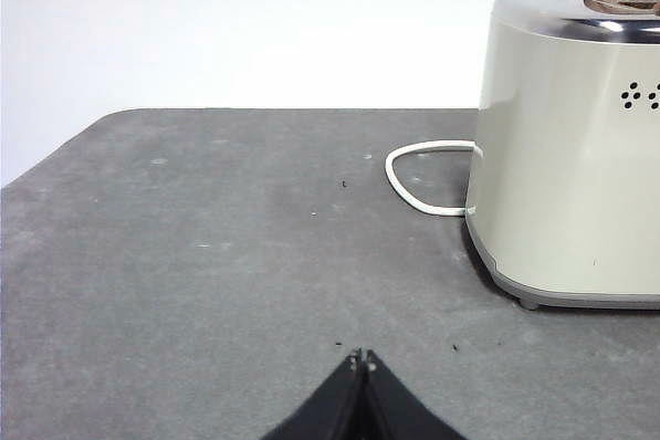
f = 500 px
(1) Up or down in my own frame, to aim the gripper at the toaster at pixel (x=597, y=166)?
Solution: up
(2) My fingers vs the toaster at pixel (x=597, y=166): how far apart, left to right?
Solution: right: 128 mm
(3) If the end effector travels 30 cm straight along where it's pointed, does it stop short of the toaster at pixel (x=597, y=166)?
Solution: no
